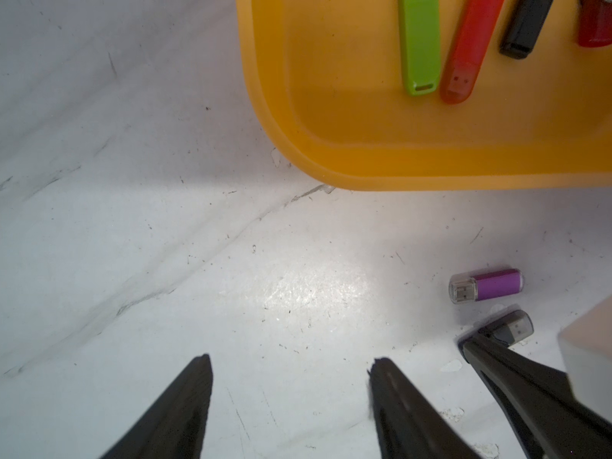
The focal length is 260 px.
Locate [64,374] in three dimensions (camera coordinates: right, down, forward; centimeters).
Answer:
(-19.4, 10.9, 20.0)

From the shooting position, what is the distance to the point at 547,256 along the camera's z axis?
194 mm

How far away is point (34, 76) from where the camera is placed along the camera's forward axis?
14.7cm

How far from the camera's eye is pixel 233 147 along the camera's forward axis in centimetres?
16.4

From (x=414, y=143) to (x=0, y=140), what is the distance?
26.4 cm

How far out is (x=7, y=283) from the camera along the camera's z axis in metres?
0.179

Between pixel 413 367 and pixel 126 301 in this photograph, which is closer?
pixel 126 301

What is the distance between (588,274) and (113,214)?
1.132ft

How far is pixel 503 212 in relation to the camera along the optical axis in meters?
0.184

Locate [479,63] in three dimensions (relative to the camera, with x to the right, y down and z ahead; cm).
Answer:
(9.9, -8.9, 14.9)

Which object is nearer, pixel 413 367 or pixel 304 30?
pixel 304 30

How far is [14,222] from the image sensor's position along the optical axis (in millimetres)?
168

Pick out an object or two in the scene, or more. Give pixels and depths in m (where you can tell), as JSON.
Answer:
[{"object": "storage box", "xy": [330, 119], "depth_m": 0.160}, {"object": "green drive", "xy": [420, 48], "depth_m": 0.145}, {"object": "clear cap", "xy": [513, 326]}, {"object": "purple usb flash drive", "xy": [494, 285], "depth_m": 0.190}]

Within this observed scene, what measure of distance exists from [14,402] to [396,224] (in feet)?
1.095

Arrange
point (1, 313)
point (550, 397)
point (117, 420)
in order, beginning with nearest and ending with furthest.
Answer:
point (550, 397) < point (1, 313) < point (117, 420)

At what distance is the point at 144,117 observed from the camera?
15.6 cm

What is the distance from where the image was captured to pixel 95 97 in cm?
15.2

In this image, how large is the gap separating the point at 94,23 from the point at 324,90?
0.453ft
